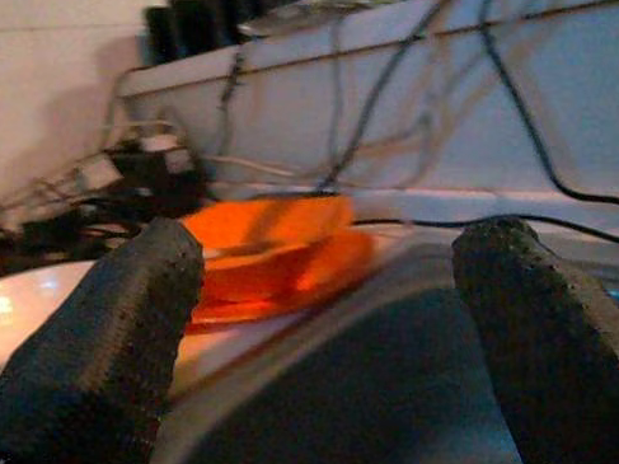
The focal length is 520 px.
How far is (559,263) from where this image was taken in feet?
0.264

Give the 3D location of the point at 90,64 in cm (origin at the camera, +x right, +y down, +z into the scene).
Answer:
(-38.4, -29.3, 85.9)

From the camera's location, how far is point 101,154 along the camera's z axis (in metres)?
0.774

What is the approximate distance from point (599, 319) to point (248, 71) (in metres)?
0.649

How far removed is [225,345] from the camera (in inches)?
15.05

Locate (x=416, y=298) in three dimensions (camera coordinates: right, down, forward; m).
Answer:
(0.088, 0.054, 0.428)

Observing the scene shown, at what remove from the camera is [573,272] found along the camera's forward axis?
0.078 m

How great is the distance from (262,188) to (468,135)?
1.030 ft

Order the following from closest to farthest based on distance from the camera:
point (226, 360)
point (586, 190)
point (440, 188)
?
point (226, 360) < point (586, 190) < point (440, 188)

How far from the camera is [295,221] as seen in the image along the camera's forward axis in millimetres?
515

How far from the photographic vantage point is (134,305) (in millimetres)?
70

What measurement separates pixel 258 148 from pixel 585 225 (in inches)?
16.52

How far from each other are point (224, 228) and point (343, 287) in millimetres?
157

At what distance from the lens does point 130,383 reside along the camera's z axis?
0.066 metres

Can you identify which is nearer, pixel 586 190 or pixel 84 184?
pixel 586 190

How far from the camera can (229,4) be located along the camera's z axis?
29.46 inches

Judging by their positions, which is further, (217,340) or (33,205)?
(33,205)

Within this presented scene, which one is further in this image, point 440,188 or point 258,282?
point 440,188

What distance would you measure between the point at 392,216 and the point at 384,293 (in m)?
0.167

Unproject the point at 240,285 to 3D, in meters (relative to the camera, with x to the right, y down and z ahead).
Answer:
(-0.056, 0.043, 0.411)

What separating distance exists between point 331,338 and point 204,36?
2.007 ft

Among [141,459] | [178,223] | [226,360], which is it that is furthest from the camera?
[226,360]

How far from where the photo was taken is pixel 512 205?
19.17 inches
